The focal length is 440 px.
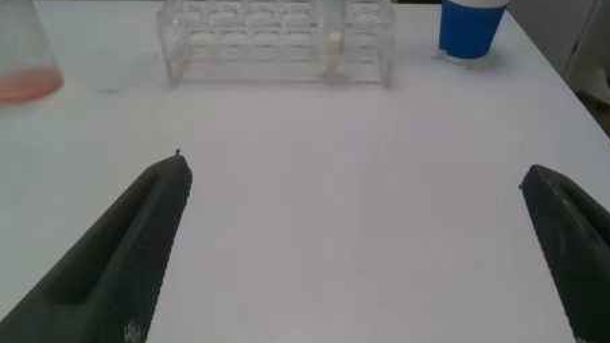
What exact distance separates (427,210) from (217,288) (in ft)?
0.55

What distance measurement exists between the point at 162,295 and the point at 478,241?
22.2 centimetres

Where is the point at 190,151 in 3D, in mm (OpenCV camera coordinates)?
(-101, -18, 394)

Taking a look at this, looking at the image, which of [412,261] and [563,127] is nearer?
[412,261]

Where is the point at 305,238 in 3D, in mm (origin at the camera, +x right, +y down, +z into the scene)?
(0, 49, 316)

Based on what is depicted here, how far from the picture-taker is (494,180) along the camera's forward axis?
1.173 feet

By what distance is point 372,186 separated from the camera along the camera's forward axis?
1.169 feet

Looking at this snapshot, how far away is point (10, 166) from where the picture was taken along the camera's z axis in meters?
0.38

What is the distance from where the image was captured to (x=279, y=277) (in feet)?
0.95

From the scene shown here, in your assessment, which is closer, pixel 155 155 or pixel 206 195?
pixel 206 195

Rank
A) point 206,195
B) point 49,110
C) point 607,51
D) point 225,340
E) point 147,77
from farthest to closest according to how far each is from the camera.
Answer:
1. point 607,51
2. point 147,77
3. point 49,110
4. point 206,195
5. point 225,340

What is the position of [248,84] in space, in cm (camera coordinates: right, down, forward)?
(-6.1, -9.4, 48.1)

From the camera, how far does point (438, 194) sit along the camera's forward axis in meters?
0.35

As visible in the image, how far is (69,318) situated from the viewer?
72 millimetres

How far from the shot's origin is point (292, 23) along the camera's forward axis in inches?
18.42

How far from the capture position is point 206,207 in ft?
1.12

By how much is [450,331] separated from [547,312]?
0.215ft

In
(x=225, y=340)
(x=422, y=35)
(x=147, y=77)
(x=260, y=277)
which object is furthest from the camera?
(x=422, y=35)

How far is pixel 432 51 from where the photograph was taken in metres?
0.54

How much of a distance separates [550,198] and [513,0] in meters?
1.62

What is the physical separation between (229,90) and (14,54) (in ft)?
0.68

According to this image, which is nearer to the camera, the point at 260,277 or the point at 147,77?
the point at 260,277

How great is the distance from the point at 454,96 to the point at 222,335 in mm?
336
